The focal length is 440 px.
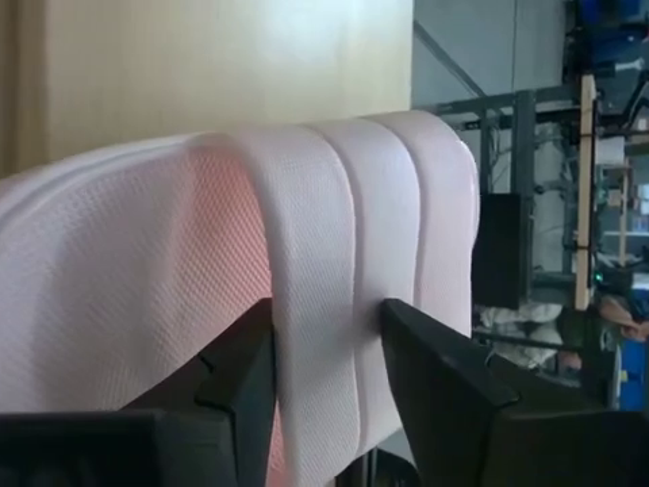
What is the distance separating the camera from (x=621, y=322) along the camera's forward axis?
2.580 meters

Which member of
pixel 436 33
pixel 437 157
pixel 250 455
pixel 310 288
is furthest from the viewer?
pixel 436 33

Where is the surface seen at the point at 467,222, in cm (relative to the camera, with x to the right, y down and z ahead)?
(4.0, -0.6, 12.7)

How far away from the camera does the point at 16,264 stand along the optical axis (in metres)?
0.069

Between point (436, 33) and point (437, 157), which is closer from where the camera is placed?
point (437, 157)

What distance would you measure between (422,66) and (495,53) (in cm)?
143.0

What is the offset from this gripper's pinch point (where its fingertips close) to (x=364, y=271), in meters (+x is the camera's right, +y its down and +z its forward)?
(0.005, -0.011, -0.010)

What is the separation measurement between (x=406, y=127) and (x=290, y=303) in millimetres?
60

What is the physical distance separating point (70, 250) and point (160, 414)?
54 mm

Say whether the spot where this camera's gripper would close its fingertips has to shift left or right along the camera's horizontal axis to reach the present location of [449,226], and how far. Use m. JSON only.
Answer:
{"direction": "right", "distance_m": 0.030}

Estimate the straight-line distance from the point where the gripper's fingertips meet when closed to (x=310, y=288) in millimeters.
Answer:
23

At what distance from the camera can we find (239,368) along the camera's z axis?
6.9cm

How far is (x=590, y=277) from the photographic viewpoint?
8.168 feet

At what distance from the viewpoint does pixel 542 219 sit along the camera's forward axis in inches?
106.45

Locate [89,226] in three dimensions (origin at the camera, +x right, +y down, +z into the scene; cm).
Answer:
(-4.3, -0.3, 7.8)

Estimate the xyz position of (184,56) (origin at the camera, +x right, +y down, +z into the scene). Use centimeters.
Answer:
(-3.9, -5.3, 12.1)

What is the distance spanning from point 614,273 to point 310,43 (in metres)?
3.123

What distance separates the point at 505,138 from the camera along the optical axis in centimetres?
281.7

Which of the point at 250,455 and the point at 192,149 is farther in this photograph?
the point at 192,149

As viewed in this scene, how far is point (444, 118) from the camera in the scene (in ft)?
9.201

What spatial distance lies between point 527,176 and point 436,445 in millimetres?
2740

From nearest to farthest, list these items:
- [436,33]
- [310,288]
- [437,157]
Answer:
[310,288] → [437,157] → [436,33]

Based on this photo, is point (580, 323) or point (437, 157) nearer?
point (437, 157)

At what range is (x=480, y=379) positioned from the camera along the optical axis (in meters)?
0.069

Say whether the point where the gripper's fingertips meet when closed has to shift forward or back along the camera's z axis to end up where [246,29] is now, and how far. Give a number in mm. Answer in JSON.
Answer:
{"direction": "forward", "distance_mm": 31}

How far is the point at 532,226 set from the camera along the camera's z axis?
2.294m

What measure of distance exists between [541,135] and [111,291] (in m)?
3.035
